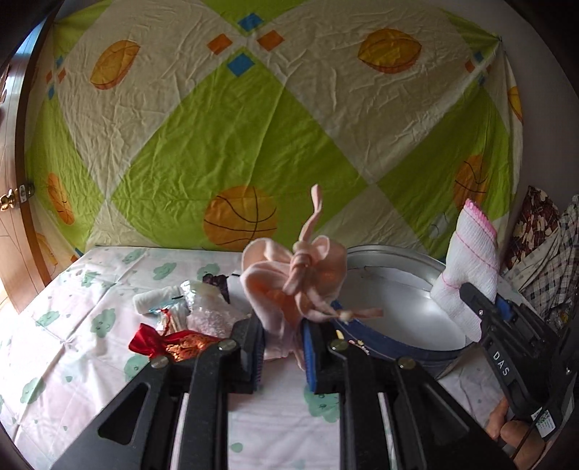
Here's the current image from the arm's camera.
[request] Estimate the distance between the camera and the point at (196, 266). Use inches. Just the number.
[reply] 16.9
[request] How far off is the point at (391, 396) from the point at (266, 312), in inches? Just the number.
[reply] 2.4
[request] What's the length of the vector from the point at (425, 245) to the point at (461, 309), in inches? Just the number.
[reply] 14.1
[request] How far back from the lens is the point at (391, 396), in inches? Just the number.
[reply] 2.3
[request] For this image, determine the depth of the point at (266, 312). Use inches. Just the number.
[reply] 3.6
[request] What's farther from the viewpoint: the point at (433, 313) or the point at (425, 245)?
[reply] point at (425, 245)
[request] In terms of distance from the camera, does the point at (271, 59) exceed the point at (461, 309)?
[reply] yep
